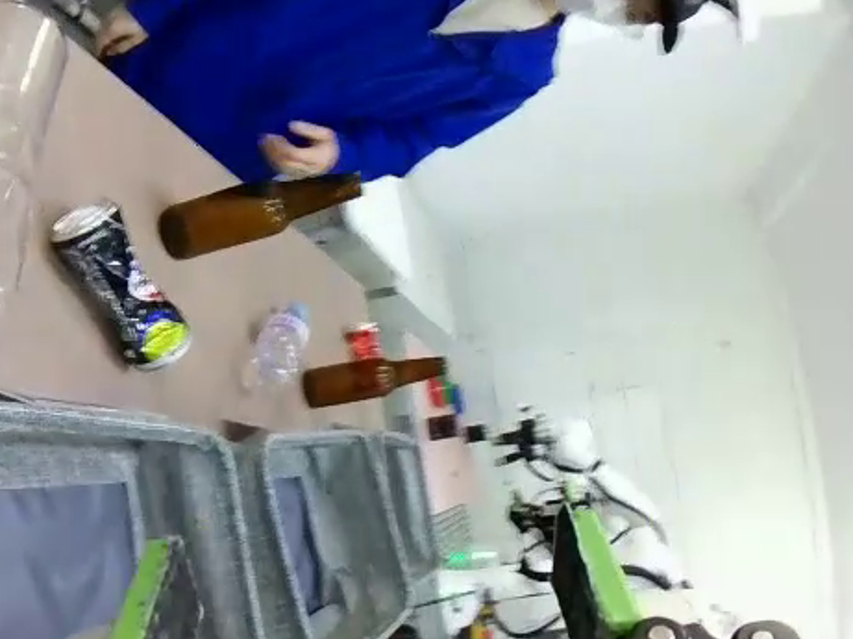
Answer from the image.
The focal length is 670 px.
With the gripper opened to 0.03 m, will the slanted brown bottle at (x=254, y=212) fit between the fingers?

no

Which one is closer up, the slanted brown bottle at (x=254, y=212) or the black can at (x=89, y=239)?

the black can

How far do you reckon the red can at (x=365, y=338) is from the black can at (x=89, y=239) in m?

0.713 m

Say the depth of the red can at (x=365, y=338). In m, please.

1.112 m

